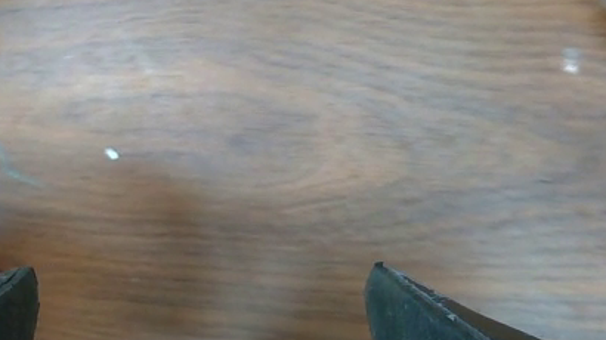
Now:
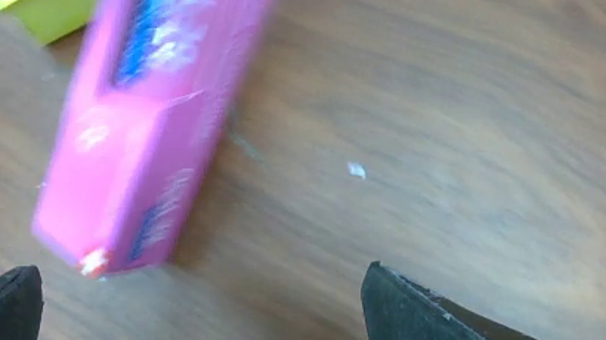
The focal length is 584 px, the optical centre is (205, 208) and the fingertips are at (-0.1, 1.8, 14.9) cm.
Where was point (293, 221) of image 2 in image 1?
[84, 223]
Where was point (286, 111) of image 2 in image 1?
[41, 132]
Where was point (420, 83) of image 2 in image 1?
[130, 53]
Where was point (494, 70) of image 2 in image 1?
[183, 10]
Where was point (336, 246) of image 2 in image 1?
[122, 228]
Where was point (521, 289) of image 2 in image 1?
[283, 195]
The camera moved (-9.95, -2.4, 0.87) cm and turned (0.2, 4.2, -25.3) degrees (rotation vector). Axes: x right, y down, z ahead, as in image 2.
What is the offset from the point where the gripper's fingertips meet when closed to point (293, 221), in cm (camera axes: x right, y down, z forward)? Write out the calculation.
Match in image 1: (84, 223)
Lens distortion: small
Without the rotation = (84, 223) rotated by (-0.2, -4.2, 25.3) degrees = (45, 162)
Shift in x = 45 - 293 = -248 px
Pixels from centre = 45 - 205 = -160 px
Depth = (focal length * move right - pixels from centre * move ahead) / shift = (584 * (-9.95) - (-160) * 0.87) / (-248) = (-5810.8 - (-139.2)) / (-248) = -5671.6 / (-248) = 22.9 cm
Right of the camera = (x - centre x) * depth / focal length = (293 - 205) * 22.9 / 584 = 3.5 cm
Down from the camera = (y - centre y) * depth / focal length = (221 - 208) * 22.9 / 584 = 0.5 cm
Offset = (right, down, depth) - fingertips = (3.5, 0.5, 22.9) - (-0.1, 1.8, 14.9) = (3.6, -1.3, 8.0) cm
Is that point where the fingertips would close? no
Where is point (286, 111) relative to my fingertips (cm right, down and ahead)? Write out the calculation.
Match in image 1: (41, 132)
Lens distortion: small
Without the rotation = (41, 132) rotated by (-0.2, -4.2, 25.3) degrees = (45, 59)
Shift in x = 45 - 286 = -241 px
Pixels from centre = 45 - 205 = -160 px
Depth = (focal length * move right - pixels from centre * move ahead) / shift = (584 * (-9.95) - (-160) * 0.87) / (-241) = (-5810.8 - (-139.2)) / (-241) = -5671.6 / (-241) = 23.5 cm
Right of the camera = (x - centre x) * depth / focal length = (286 - 205) * 23.5 / 584 = 3.3 cm
Down from the camera = (y - centre y) * depth / focal length = (111 - 208) * 23.5 / 584 = -3.9 cm
Offset = (right, down, depth) - fingertips = (3.3, -3.9, 23.5) - (-0.1, 1.8, 14.9) = (3.4, -5.7, 8.6) cm
Is that point where the fingertips would close? no
